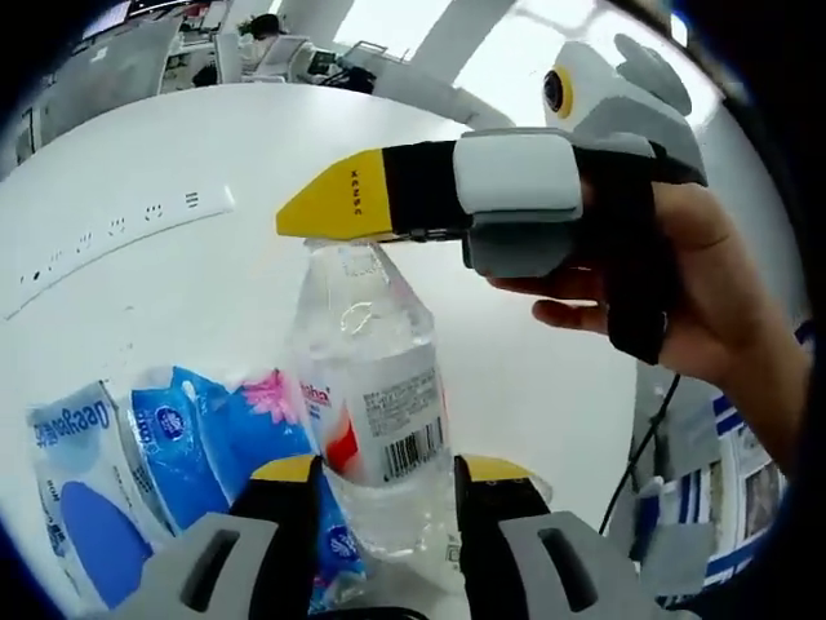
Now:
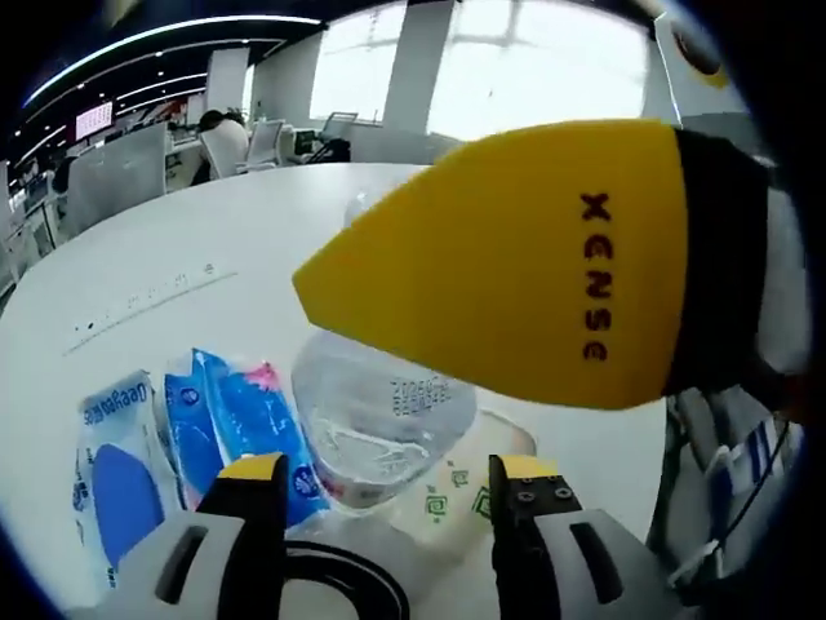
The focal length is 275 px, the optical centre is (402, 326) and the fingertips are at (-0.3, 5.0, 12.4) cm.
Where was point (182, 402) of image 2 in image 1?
[161, 433]
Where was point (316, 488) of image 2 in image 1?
[356, 550]
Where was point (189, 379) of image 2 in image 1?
[166, 395]
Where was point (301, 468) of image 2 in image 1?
[337, 528]
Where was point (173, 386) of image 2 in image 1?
[146, 409]
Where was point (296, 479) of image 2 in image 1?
[331, 540]
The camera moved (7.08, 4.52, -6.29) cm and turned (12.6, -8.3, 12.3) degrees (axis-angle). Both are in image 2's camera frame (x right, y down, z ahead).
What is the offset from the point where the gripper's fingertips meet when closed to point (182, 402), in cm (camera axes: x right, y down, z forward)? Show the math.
Match in image 1: (161, 433)
Lens distortion: too large to triangulate
Depth: about 15.8 cm
Right of the camera: about -17.3 cm
Down from the camera: about 5.9 cm
From the fingertips = (right, down, depth) - fingertips = (-17.3, 5.9, 15.8) - (-0.3, 5.0, 12.4) = (-17.0, 0.9, 3.4) cm
Would the fingertips close on that exact spot? no
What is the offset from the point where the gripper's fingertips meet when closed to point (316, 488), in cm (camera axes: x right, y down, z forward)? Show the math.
Match in image 1: (356, 550)
Lens distortion: too large to triangulate
Depth: about 14.8 cm
Right of the camera: about -5.5 cm
Down from the camera: about 10.4 cm
From the fingertips = (right, down, depth) - fingertips = (-5.5, 10.4, 14.8) - (-0.3, 5.0, 12.4) = (-5.2, 5.4, 2.4) cm
Would the fingertips close on that exact spot? no
